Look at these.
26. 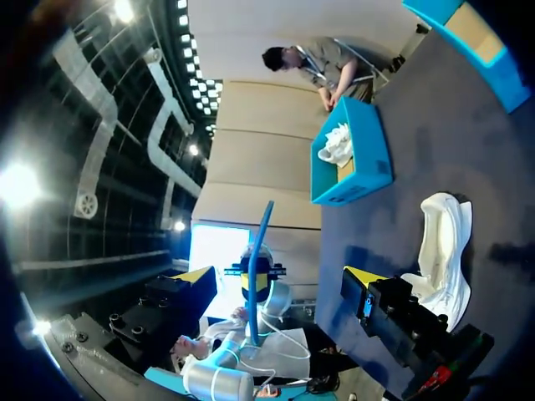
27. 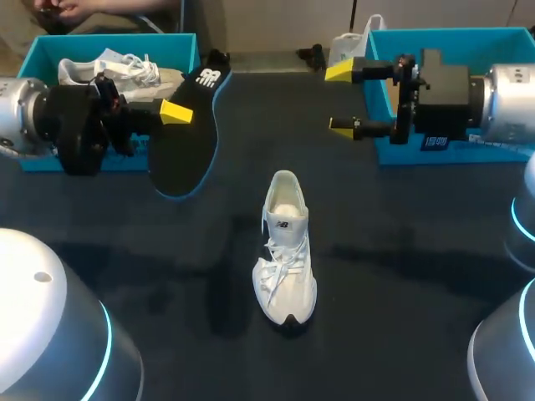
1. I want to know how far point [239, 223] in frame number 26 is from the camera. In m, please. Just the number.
1.96
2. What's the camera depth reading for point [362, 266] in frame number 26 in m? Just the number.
0.55
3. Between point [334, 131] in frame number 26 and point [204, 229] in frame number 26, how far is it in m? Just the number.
1.66
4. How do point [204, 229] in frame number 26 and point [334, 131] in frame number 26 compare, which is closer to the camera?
point [334, 131] in frame number 26
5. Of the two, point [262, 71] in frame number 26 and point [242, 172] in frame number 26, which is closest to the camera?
point [262, 71] in frame number 26
